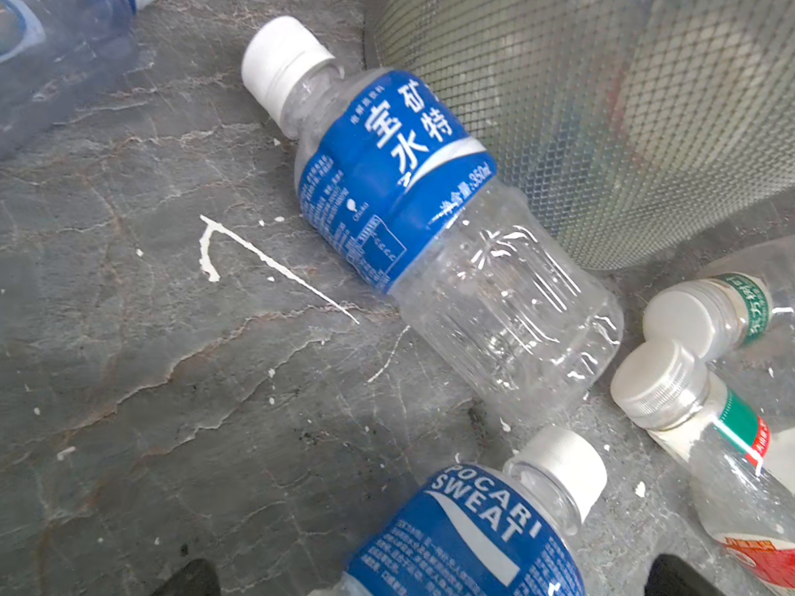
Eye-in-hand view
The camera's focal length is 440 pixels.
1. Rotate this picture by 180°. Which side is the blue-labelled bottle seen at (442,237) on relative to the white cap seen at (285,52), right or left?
left
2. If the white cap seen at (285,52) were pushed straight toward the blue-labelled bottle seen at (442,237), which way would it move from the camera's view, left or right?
right
